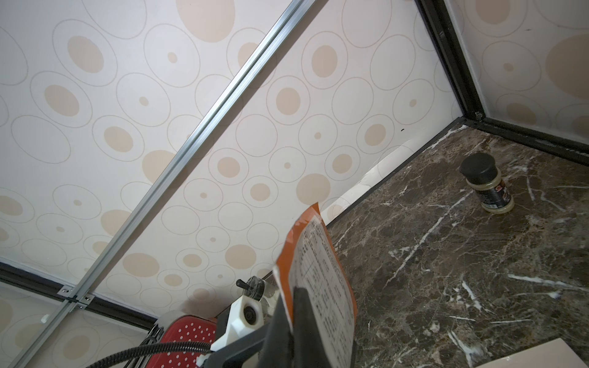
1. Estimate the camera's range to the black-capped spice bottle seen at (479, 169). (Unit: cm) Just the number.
29.9
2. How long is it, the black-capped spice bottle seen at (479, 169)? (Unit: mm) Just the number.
111
